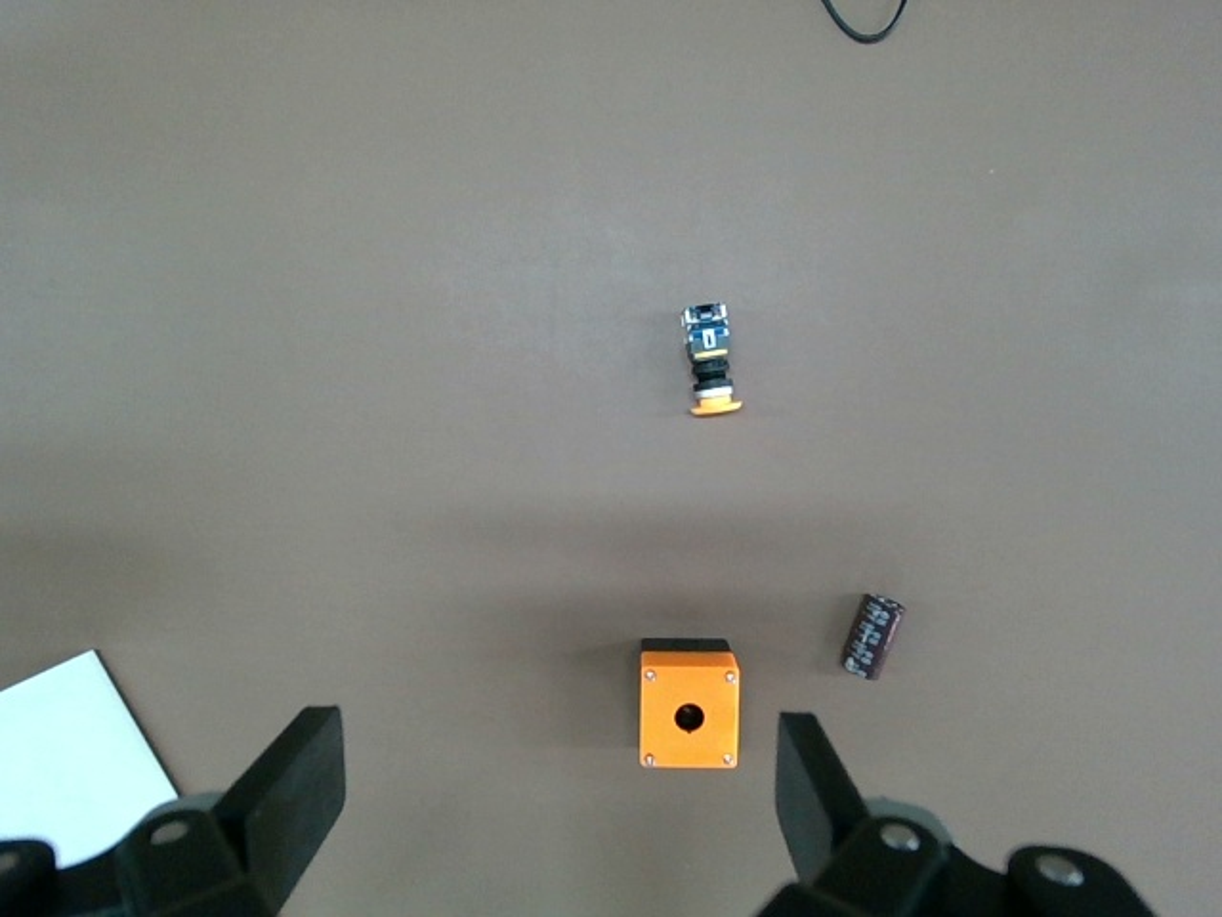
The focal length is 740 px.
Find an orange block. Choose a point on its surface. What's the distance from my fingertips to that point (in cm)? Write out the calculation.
Where the fingertips would meet: at (567, 730), depth ≈ 16.4 cm
Orange block: at (690, 677), depth ≈ 54.0 cm
Forward = object depth − fingertip depth = 54.0 − 16.4 = 37.6 cm
Right of the fingertips ≈ 6.5 cm
Down from the fingertips ≈ 9.8 cm
Straight-line distance = √(forward² + right² + down²) = √(37.6² + 6.5² + 9.8²) = 39.4 cm
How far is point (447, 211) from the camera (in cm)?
56.9
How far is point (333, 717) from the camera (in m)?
0.147
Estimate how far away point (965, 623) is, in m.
0.594
